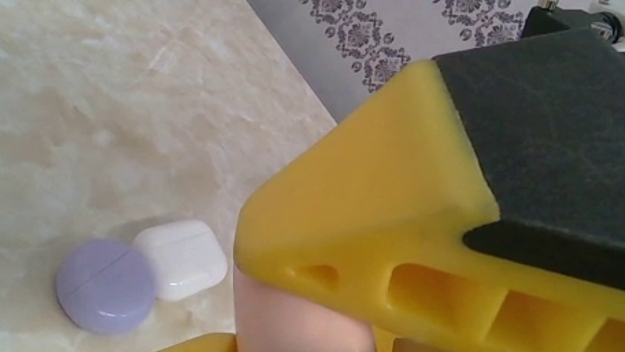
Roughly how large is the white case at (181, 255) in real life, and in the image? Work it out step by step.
True size ≈ 4.4 cm
Endpoints: (167, 223), (198, 292)
Size in pixels = √((198 - 167)² + (292 - 223)²) = 76 px
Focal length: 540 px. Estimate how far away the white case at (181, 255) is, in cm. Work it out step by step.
Distance = focal length · true size / size in pixels = 540 · 4.4 / 76 = 31.3 cm
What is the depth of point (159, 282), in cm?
29.2
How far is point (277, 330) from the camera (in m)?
0.07
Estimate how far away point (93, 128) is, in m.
0.35
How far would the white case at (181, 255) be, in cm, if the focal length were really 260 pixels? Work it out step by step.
Distance = focal length · true size / size in pixels = 260 · 4.4 / 76 = 15.1 cm
